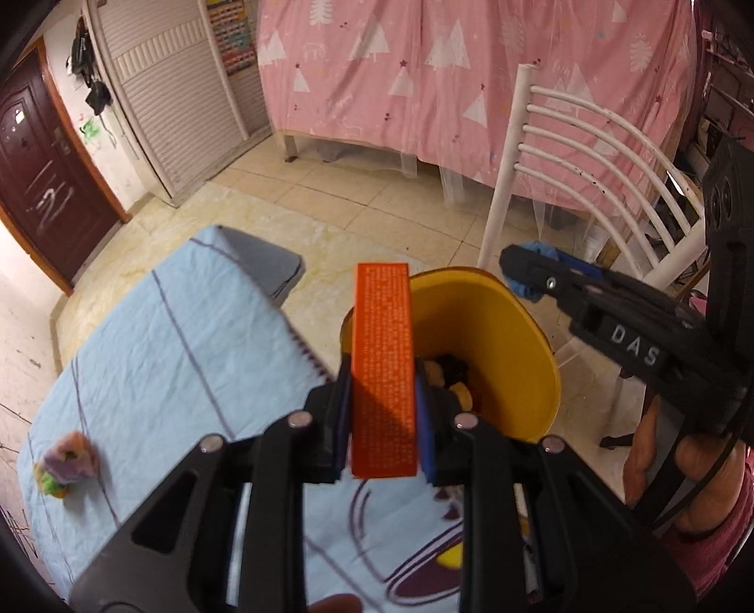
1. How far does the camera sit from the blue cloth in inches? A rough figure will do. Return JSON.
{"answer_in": 7}
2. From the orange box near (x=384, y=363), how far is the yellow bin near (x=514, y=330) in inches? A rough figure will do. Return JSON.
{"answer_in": 10}
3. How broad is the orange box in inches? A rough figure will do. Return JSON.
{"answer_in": 1}
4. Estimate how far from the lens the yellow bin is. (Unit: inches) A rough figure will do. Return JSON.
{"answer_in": 13}
